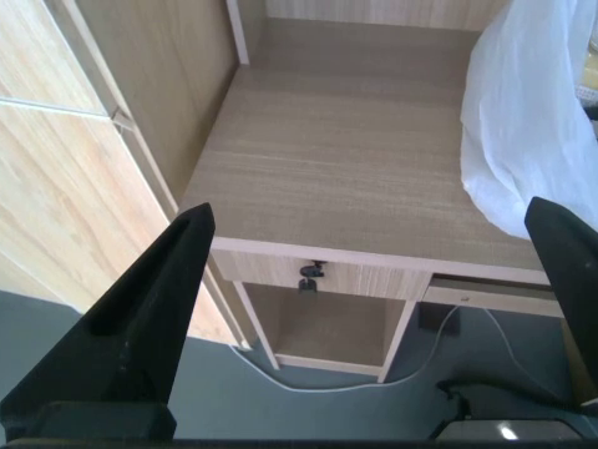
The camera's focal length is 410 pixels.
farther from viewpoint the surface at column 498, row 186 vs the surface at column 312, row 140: surface at column 312, row 140
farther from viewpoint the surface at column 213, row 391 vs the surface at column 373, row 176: surface at column 213, row 391
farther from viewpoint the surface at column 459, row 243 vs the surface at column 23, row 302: surface at column 23, row 302
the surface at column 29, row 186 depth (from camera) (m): 0.60
